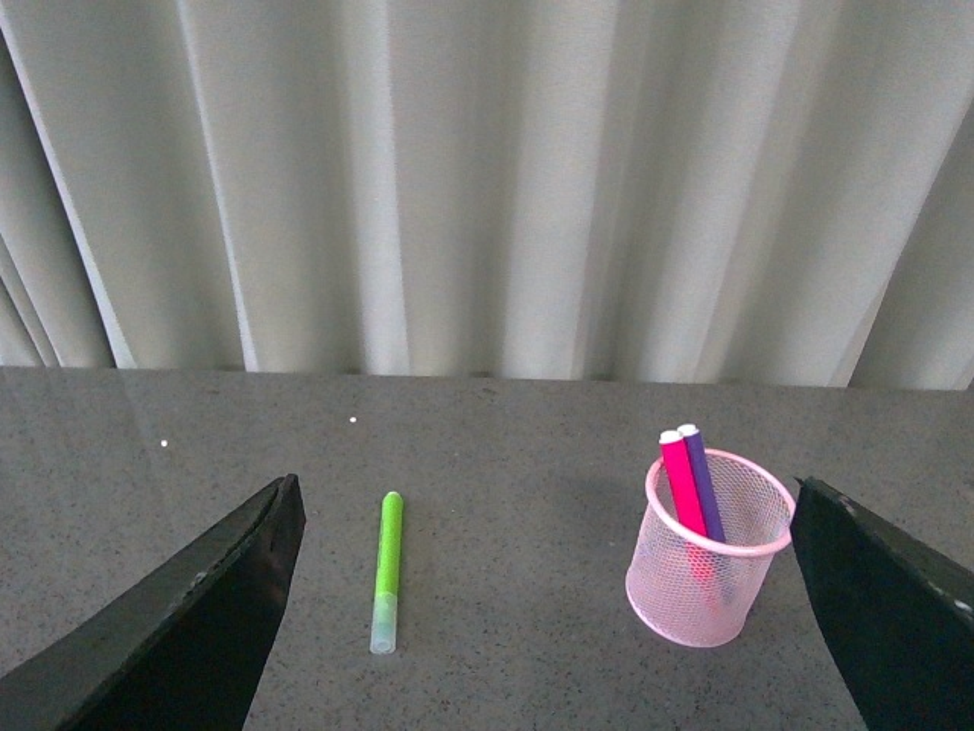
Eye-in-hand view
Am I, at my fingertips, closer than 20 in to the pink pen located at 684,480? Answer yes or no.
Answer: Yes
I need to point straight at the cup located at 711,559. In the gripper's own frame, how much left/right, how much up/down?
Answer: Right 11.9 cm, down 19.4 cm
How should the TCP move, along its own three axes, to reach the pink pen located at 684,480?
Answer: Right 11.1 cm, down 17.0 cm, forward 20.9 cm
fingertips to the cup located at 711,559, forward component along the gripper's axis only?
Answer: 16.8 cm
